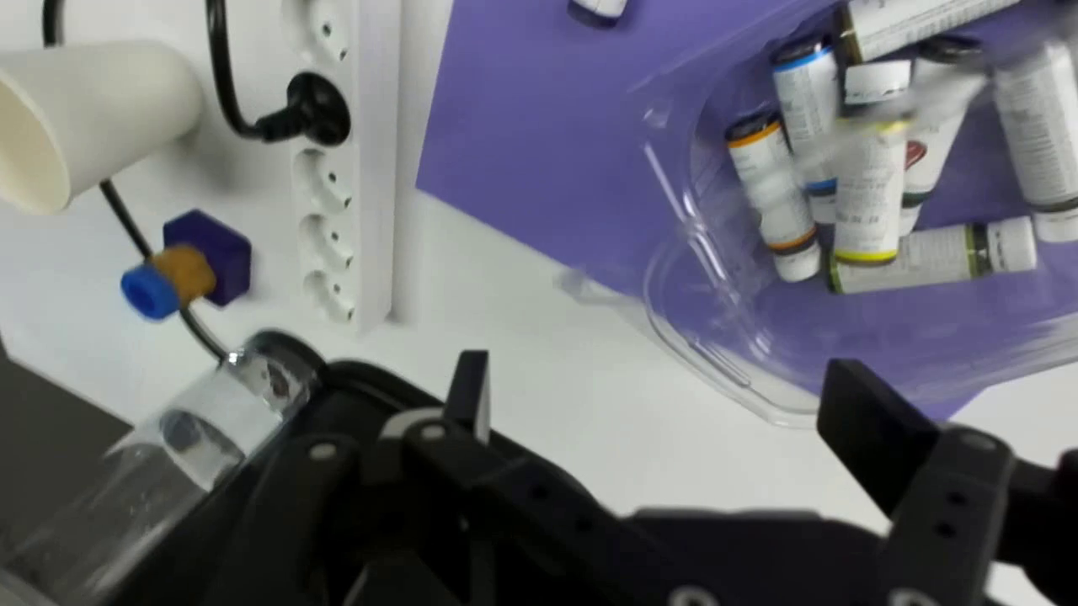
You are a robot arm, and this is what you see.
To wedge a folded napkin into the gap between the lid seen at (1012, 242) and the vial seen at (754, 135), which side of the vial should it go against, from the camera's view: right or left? right
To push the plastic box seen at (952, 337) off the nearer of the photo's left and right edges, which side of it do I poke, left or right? left
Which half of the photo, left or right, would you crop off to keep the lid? left
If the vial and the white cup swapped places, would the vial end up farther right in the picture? no
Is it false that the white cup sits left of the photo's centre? no
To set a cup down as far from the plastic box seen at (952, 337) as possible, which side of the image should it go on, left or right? left
